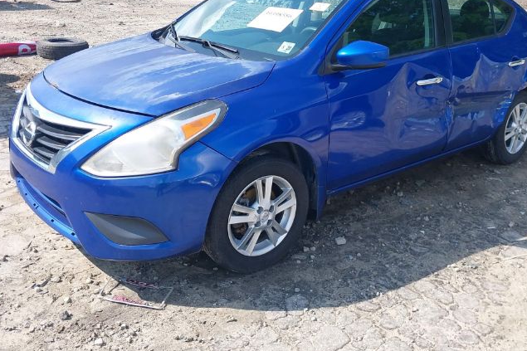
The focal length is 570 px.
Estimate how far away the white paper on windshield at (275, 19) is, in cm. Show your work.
Opposite edges: (247, 25), (303, 10)
Physical span ≈ 40.8 cm
Span in pixels = √((303 − 247)² + (25 − 10)²) = 58 px
Depth = focal length × physical span ÷ span in pixels = 570 × 40.8 ÷ 58 = 401.0 cm
